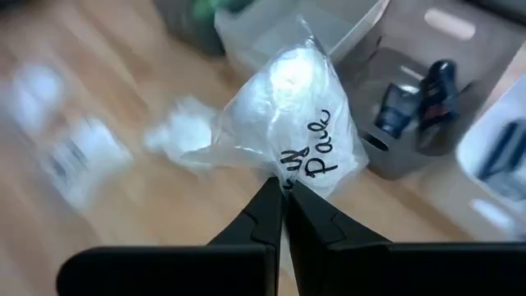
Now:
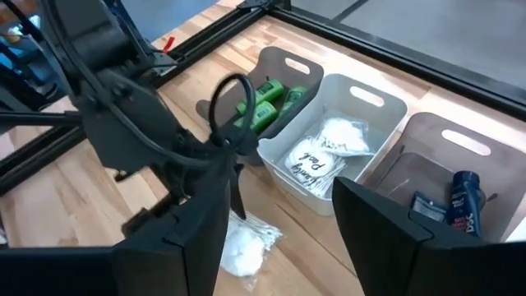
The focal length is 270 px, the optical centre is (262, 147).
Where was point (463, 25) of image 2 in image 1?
out of view
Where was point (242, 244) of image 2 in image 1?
[193, 132]
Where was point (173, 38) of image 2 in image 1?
out of view
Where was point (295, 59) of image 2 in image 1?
out of view
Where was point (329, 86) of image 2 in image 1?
out of view
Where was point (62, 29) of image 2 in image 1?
moved
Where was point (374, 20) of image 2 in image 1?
out of view
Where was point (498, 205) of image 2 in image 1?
[473, 90]
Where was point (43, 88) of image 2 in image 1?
out of view
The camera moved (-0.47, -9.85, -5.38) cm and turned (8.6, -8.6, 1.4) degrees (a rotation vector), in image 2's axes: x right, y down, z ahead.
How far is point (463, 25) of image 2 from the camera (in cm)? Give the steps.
Same point in image 1: out of view, so can't triangulate
Estimated depth ≈ 185.6 cm
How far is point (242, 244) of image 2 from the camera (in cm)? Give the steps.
Same point in image 1: (193, 132)
Lens distortion: small
Without the rotation = (193, 132) rotated by (-8.6, 8.6, -1.4) degrees = (235, 174)
Disparity in y = 174 − 244 = -70 px
Pixels from centre = 174 − 147 = 27 px
Depth = (focal length × move down − pixels from centre × move ahead) ÷ disparity = (270 × (-9.85) − 27 × (-5.38)) ÷ (-70) = (-2659.5 − (-145.26)) ÷ (-70) = -2514.24 ÷ (-70) = 35.9 cm
